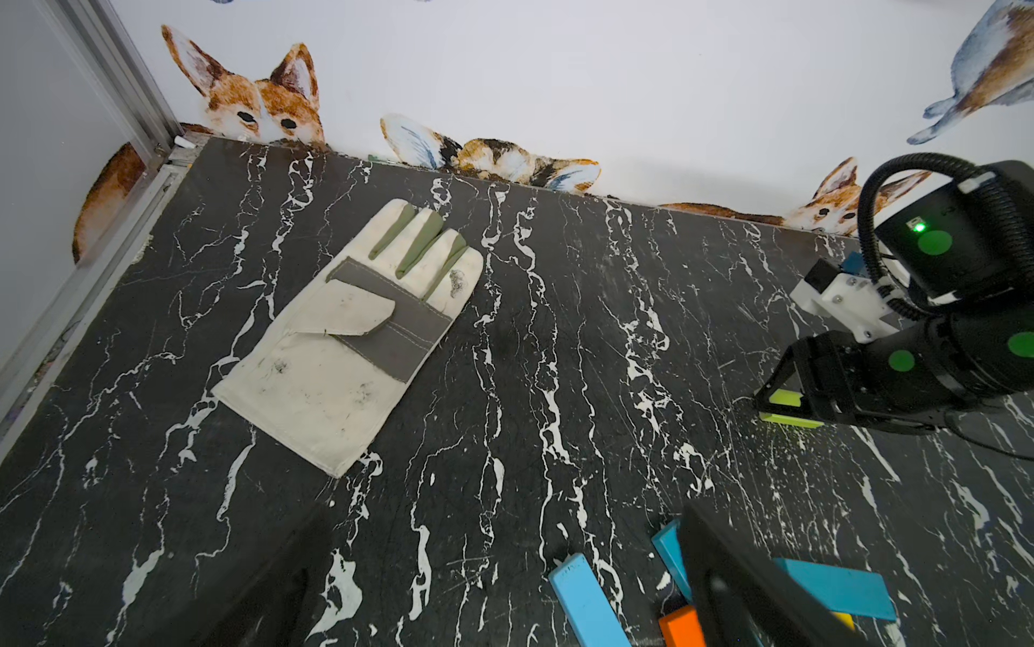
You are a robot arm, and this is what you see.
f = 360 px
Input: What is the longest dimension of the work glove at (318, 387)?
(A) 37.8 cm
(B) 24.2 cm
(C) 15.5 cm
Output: B
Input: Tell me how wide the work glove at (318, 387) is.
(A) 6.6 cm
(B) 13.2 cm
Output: B
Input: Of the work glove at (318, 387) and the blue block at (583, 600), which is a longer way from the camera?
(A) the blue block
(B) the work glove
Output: B
